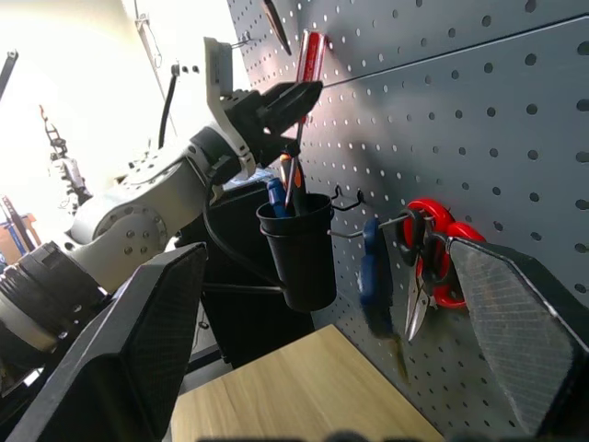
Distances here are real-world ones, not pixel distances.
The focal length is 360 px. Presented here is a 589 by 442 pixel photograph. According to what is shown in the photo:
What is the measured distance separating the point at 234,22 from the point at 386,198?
384 mm

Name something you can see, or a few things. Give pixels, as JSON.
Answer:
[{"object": "black cup", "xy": [299, 250]}]

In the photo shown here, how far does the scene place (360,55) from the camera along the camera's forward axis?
0.306 metres

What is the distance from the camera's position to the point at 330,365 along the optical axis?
0.523m

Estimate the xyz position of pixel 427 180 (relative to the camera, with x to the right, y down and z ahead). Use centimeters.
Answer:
(10.9, -3.4, 28.7)

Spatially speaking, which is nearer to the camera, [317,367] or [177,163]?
[177,163]

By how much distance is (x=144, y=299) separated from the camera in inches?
2.83

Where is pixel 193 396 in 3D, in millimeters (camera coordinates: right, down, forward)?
(-148, 267, 556)

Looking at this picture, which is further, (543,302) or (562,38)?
(562,38)

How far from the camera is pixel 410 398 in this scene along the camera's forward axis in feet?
1.487

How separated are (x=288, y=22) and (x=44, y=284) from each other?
33.5cm

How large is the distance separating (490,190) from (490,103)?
5.5 cm

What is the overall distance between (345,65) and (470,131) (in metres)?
0.146

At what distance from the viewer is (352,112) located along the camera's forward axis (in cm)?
35.1

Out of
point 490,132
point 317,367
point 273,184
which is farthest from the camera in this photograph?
point 317,367

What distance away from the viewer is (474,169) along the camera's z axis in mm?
241

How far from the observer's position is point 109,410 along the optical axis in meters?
0.062

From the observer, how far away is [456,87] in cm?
23.0
